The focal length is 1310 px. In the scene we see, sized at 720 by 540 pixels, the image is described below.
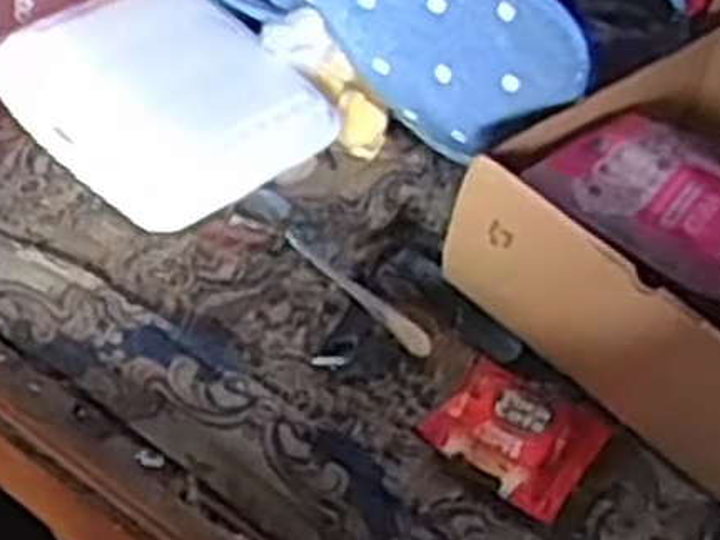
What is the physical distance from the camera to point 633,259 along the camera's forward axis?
74.9 centimetres

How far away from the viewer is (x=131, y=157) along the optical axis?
2.539 feet

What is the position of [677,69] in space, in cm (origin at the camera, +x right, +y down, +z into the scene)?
(20.6, -13.1, 89.3)

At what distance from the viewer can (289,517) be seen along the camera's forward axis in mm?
719

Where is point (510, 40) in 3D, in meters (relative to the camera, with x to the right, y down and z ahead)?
(0.088, -0.136, 0.798)

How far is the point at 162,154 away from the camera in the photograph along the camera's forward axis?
0.78 metres

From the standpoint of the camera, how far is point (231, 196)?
0.80 m

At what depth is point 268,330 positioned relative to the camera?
777mm

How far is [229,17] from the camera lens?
84.0cm

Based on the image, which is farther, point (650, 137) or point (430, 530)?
point (650, 137)

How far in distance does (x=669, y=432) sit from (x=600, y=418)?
0.04 meters

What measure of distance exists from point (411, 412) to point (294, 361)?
7.3 centimetres

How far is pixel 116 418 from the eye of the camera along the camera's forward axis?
2.493ft

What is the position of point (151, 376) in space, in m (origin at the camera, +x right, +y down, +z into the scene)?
(-0.121, 0.062, 0.749)

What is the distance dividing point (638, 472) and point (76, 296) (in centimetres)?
33.9

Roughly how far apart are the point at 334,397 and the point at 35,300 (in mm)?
193

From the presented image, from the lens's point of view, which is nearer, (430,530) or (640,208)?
(430,530)

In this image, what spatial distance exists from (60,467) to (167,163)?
0.20m

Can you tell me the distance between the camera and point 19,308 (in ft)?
2.56

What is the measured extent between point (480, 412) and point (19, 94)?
33.0 centimetres
